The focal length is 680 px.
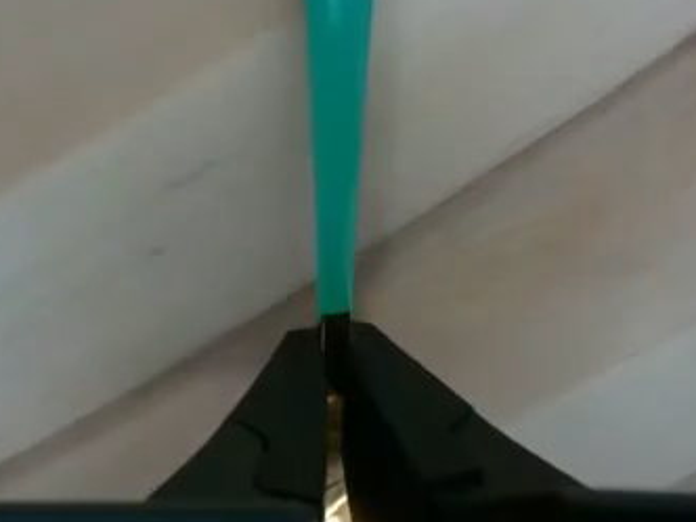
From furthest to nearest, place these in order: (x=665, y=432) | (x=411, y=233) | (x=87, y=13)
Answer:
(x=665, y=432)
(x=411, y=233)
(x=87, y=13)

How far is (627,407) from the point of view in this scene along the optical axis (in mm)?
135

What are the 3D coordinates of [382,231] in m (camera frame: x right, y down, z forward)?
(0.005, -0.004, 0.100)

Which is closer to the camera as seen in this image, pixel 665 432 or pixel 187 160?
pixel 187 160

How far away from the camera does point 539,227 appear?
4.20 inches

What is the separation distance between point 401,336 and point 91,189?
0.177 ft

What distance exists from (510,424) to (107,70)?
0.309 ft

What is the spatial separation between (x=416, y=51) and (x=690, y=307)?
0.07 metres

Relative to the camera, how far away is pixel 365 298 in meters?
0.11

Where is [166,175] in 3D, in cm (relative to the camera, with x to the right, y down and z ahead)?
(-2.4, -1.1, 8.6)

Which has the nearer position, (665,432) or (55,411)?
(55,411)

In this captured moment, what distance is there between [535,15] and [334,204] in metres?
0.04

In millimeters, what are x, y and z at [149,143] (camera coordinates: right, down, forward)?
(-25, -15, 83)

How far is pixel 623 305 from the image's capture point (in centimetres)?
12.0

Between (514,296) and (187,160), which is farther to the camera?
(514,296)

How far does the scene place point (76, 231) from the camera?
87 millimetres

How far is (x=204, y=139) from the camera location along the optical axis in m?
0.09

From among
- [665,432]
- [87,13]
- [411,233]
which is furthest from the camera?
[665,432]

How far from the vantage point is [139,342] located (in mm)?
99

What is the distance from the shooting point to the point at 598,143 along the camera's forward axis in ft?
0.33

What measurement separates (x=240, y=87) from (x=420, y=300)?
0.148 feet

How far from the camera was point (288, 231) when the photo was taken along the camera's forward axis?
0.10 m
